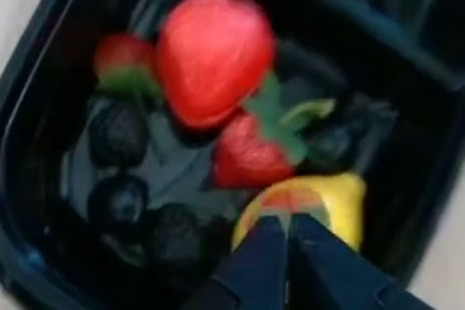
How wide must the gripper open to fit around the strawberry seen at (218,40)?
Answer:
Looks like 4.8 centimetres.
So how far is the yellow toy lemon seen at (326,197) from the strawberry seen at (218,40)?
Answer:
The distance is about 6.8 centimetres.
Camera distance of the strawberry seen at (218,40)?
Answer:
18.5 centimetres, roughly.
